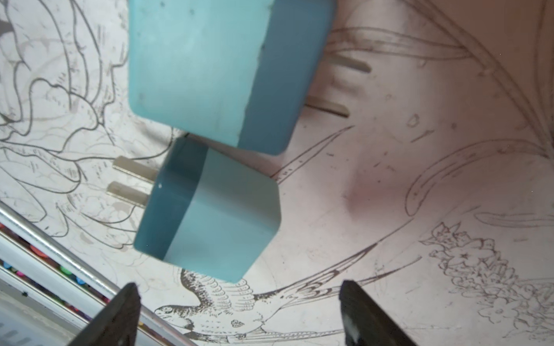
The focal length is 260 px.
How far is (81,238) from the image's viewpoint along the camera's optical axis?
12.9 cm

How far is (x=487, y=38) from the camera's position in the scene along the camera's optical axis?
8.4cm

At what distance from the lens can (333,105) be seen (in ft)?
0.307

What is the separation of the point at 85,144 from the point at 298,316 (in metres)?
0.148

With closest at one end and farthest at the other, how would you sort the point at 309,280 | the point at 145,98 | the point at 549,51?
the point at 145,98
the point at 549,51
the point at 309,280

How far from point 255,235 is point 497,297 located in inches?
5.58

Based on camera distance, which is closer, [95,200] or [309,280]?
[95,200]

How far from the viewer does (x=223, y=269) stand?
4.00 inches

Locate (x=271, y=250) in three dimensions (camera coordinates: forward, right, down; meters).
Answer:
(0.136, -0.004, 0.036)

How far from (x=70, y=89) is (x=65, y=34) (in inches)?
0.72

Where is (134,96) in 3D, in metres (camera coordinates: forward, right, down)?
(0.062, -0.037, -0.018)

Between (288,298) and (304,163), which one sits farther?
(288,298)

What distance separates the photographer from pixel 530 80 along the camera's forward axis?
93 millimetres

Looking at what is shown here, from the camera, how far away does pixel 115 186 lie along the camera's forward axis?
110 mm

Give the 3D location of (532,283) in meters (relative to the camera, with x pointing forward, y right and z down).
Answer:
(0.151, 0.122, 0.049)

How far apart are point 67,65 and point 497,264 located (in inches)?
7.89

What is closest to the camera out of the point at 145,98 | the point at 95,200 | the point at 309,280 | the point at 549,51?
the point at 145,98

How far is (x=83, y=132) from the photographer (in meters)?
0.095

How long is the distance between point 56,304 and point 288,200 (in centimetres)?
17.6

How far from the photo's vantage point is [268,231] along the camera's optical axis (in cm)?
9.2

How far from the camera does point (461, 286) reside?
0.153 metres

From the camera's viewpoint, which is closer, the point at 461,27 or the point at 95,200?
the point at 461,27

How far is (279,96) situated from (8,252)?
0.180 m
